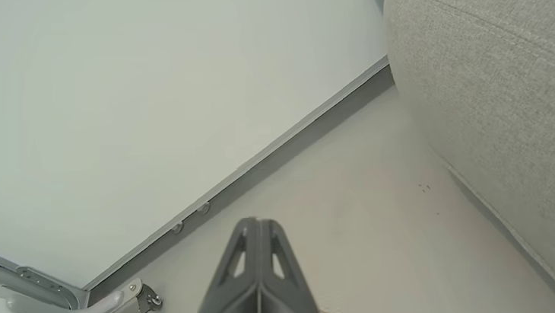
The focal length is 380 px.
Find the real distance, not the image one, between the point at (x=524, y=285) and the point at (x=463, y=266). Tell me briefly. Close to 0.070 m.
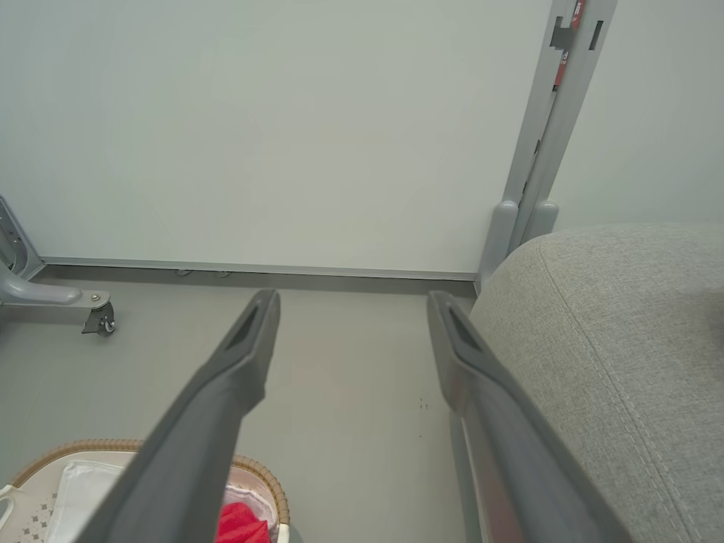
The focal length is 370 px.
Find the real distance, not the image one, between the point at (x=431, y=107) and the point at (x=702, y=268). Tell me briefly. Close to 0.387 m.
